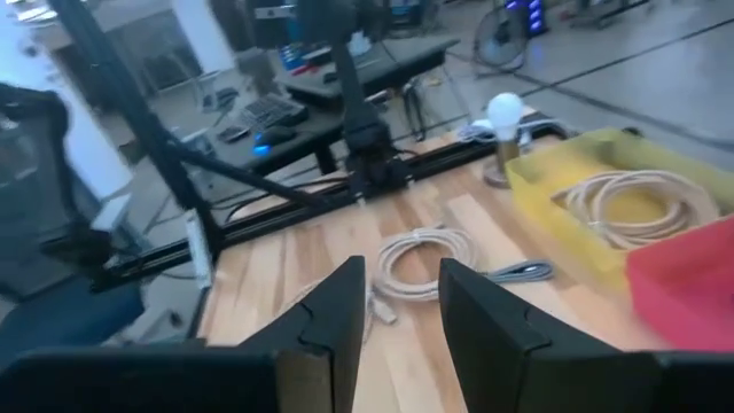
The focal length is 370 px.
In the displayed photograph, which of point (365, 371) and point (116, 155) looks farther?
point (116, 155)

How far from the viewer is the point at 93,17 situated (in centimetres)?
54.5

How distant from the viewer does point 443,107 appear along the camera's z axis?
3430 mm

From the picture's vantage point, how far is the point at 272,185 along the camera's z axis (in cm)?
72.0

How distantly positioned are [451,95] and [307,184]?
3070 mm

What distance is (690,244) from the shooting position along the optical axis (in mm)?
388

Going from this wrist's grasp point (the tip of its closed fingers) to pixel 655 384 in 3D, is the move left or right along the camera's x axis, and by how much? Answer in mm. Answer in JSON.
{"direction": "right", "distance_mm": 18}

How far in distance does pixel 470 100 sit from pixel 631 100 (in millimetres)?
1242

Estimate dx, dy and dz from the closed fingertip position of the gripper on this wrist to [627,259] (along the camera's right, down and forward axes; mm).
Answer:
(253, 32, 271)

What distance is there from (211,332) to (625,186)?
2.046 ft

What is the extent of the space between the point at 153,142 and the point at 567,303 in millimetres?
662

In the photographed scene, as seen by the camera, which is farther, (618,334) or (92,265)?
(92,265)

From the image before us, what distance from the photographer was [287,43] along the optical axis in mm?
394

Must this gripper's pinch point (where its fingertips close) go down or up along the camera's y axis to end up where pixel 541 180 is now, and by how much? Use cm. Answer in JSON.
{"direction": "up", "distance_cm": 6.7}

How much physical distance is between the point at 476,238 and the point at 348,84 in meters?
0.352

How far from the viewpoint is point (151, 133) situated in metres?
0.622

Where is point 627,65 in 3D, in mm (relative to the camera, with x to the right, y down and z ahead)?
(2084, -1160, 3001)

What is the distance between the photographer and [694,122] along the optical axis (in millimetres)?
2129

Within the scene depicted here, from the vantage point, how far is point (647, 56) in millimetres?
3043

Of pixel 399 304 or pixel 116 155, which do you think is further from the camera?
pixel 116 155

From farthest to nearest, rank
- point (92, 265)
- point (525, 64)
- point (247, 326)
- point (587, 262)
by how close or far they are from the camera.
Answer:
point (525, 64) → point (92, 265) → point (247, 326) → point (587, 262)

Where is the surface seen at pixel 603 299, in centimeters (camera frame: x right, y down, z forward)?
(26.4, 10.1, 42.0)

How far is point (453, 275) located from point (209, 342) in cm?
55.8

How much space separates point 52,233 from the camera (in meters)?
0.645

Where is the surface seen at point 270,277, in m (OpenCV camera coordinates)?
(-0.170, 0.115, 0.644)

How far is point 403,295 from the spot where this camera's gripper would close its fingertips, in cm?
39.7

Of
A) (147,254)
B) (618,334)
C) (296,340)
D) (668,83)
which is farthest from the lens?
(668,83)
